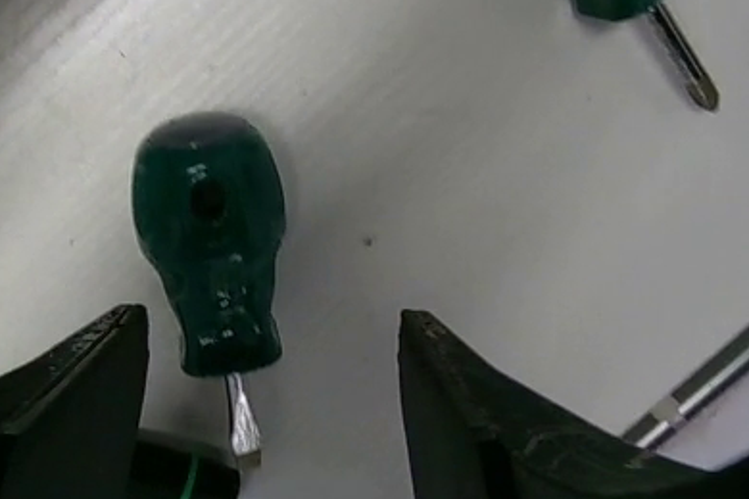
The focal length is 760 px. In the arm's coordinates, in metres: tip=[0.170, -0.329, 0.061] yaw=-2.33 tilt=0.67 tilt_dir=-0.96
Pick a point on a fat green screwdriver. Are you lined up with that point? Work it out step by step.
Fat green screwdriver: at (206, 181)
Going straight down, the gripper lands at: (258, 294)
Gap right in the image ≈ -0.011 m
Gap up in the image ≈ 0.027 m
Image right, in the arm's axes = (cos(yaw), sin(yaw)) = (cos(-2.33), sin(-2.33)) = (-0.688, -0.725)
Image up, in the arm's axes = (-sin(yaw), cos(yaw)) = (0.725, -0.688)
Move = gap right × image right + gap up × image up = -0.011 × (-0.688, -0.725) + 0.027 × (0.725, -0.688) = (0.027, -0.011) m
Goal = tip + move = (0.170, -0.329) + (0.027, -0.011) = (0.197, -0.340) m
Length of the move = √(0.027² + (-0.011)²) = 0.029 m
Lined up (within 0.02 m)? 0.029 ≥ 0.02, so no
